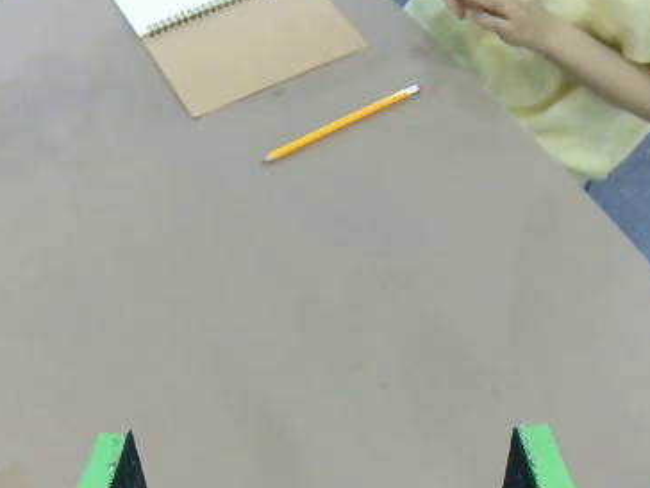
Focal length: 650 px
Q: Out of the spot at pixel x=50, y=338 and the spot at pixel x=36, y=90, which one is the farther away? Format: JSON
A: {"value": "spot at pixel x=36, y=90"}
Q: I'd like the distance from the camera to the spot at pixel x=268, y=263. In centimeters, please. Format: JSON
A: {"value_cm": 53.9}
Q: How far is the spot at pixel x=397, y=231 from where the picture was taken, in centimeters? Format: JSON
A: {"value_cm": 56.0}
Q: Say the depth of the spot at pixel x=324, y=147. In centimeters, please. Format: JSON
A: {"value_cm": 60.3}
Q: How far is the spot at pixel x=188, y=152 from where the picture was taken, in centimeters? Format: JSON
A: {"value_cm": 59.4}
